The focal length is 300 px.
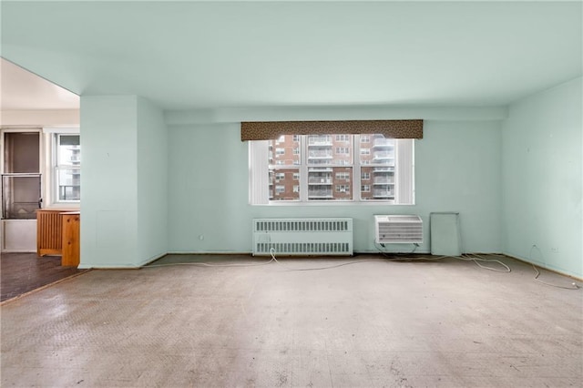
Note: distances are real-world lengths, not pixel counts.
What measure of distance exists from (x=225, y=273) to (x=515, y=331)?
3.14 metres

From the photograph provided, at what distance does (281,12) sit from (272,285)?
2.77m

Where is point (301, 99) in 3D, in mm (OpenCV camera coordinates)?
(144, -1423, 4496)

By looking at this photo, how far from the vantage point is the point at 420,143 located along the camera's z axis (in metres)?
5.15

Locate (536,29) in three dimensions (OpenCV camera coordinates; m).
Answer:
(2.03, -1.36, 2.47)

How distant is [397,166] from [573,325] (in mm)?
3237

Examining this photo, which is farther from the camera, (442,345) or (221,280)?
(221,280)

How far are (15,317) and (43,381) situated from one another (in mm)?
1312

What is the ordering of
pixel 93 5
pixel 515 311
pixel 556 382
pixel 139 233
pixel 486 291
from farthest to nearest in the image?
pixel 139 233, pixel 486 291, pixel 515 311, pixel 93 5, pixel 556 382

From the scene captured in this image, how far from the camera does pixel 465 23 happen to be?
2.38 m

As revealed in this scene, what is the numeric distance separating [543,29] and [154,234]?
5284mm

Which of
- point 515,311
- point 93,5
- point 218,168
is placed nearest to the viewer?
point 93,5

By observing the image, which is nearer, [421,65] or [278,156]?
[421,65]

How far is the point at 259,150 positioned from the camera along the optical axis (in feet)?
17.3

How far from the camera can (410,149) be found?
5.22m

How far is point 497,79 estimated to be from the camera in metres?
3.67

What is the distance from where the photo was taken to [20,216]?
5590 mm

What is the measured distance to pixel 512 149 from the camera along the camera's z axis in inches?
190

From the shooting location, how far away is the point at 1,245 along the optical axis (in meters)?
5.53

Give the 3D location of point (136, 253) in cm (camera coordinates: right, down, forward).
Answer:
(-223, 86, 428)

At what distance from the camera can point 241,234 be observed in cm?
523

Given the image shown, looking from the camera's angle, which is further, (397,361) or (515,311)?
(515,311)

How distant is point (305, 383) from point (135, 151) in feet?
12.6
